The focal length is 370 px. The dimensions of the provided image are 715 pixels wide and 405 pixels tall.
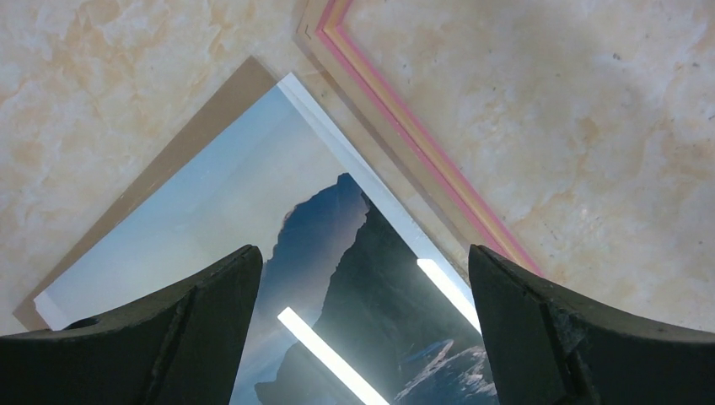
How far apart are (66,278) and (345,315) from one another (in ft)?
0.800

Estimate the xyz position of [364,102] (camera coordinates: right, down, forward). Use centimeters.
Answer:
(0.1, -7.9, 28.7)

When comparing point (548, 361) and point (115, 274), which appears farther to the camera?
point (115, 274)

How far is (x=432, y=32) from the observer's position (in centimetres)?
28.0

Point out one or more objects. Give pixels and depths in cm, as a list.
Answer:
- brown backing board [169, 161]: 29.9 cm

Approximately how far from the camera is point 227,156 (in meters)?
0.295

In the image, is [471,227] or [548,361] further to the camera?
[471,227]

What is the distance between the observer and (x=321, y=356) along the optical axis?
0.295m

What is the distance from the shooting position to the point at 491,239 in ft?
0.932

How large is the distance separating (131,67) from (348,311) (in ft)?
0.883

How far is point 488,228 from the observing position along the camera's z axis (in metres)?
0.284

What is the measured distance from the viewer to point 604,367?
0.211ft

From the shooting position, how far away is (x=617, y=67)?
27.1 centimetres

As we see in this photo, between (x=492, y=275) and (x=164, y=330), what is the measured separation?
0.313ft

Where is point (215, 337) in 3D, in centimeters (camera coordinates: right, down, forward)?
(-4.2, 3.8, 10.3)

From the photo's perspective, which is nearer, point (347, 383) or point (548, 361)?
point (548, 361)

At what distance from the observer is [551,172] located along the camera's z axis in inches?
10.96

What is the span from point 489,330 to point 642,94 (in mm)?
256
